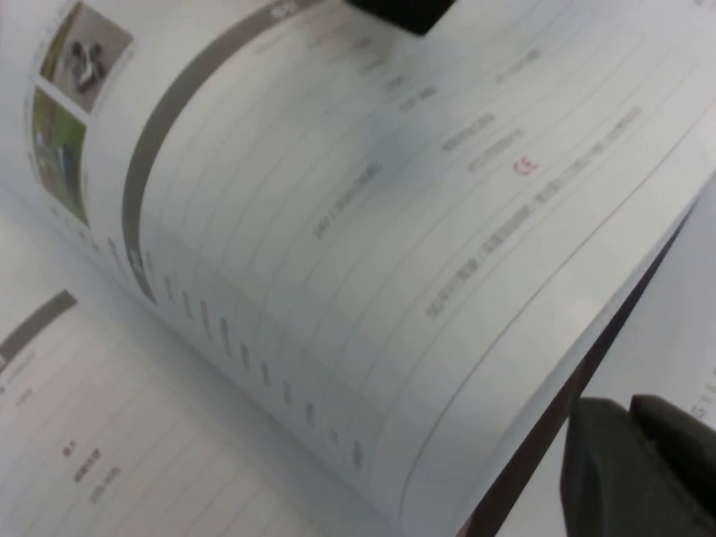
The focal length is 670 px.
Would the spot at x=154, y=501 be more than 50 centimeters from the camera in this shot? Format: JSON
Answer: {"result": false}
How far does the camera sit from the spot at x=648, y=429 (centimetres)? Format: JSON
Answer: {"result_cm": 9.9}
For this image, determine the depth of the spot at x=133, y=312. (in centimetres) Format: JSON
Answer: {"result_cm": 22.7}
